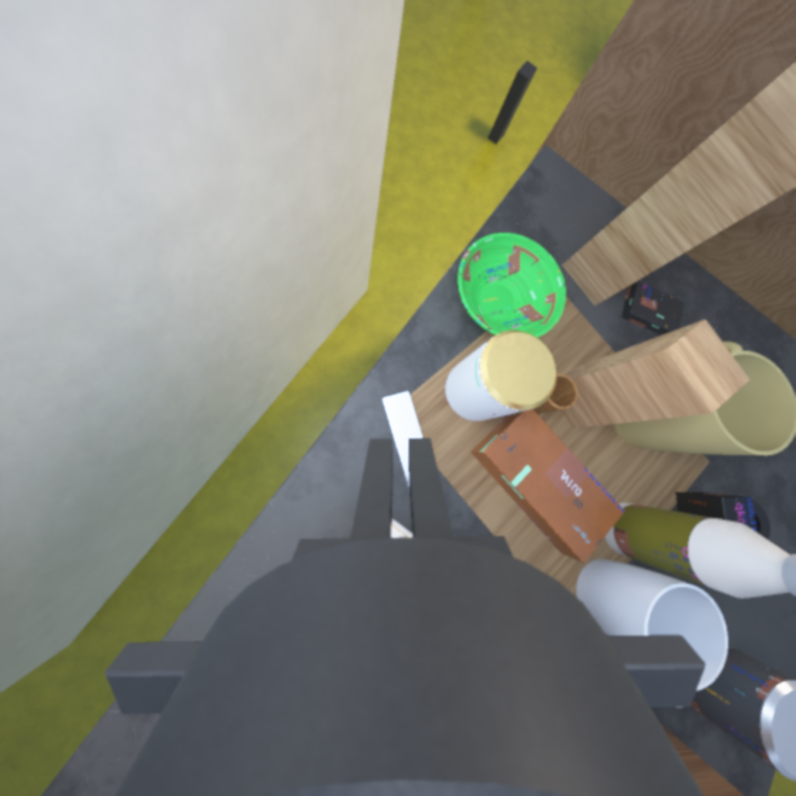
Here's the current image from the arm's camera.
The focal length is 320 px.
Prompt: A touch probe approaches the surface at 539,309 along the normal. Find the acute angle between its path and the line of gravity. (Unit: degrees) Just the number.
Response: 44

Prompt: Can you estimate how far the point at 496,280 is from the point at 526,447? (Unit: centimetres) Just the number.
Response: 21.7

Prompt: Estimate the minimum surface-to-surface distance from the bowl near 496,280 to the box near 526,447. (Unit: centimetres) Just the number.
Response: 7.4

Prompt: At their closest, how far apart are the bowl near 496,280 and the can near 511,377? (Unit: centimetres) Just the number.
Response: 2.0

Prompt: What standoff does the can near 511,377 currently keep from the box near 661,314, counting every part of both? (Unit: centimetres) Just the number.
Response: 20.7

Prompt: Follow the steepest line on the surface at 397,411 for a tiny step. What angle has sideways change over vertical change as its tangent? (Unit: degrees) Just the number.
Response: 89

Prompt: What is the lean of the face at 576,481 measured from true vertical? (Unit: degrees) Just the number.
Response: 90

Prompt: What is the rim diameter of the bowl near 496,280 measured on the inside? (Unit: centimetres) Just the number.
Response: 12.7

